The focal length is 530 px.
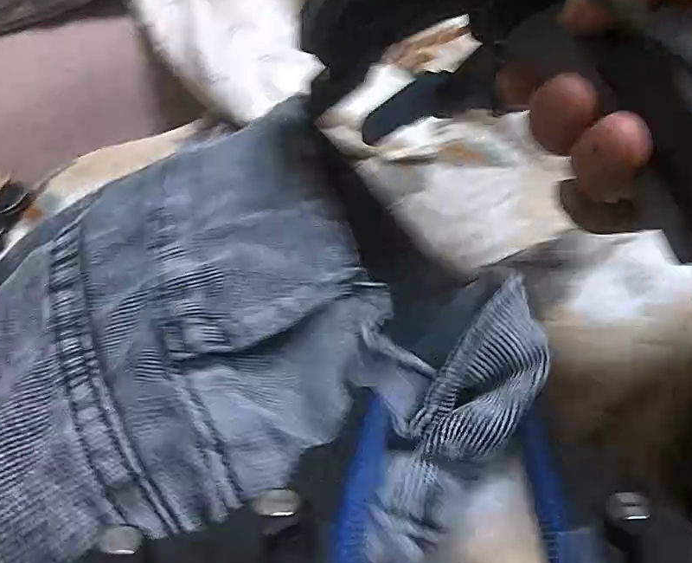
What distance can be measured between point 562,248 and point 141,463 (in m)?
0.218

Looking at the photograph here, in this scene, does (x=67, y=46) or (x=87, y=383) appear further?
(x=67, y=46)

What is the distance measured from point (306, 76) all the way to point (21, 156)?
30.4cm

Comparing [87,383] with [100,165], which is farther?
[100,165]

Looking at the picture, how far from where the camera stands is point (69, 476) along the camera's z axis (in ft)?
0.442

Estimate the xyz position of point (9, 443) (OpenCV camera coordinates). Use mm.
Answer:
(-106, 49, 136)

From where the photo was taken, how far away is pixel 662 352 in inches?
7.99

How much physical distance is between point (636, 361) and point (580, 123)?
129 millimetres

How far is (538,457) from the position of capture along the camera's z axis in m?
0.093

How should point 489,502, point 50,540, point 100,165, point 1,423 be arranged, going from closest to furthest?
point 50,540 < point 1,423 < point 489,502 < point 100,165

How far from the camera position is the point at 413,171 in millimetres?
379

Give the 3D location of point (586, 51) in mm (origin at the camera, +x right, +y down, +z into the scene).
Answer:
(62, -62, 122)

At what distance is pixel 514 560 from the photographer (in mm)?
160

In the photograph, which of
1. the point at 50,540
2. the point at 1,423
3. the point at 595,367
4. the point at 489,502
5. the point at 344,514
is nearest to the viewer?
the point at 344,514

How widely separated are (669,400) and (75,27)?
601 mm

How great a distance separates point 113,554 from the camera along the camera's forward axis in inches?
2.84

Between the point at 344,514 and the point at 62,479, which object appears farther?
the point at 62,479

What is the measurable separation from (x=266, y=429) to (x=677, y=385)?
0.169 m

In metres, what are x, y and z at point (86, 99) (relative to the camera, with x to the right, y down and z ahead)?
(-0.277, -0.181, 0.482)

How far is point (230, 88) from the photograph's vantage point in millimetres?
445

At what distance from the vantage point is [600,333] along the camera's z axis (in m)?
0.225

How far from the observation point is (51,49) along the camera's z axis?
1.501 feet

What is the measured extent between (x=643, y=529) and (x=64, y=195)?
475 mm
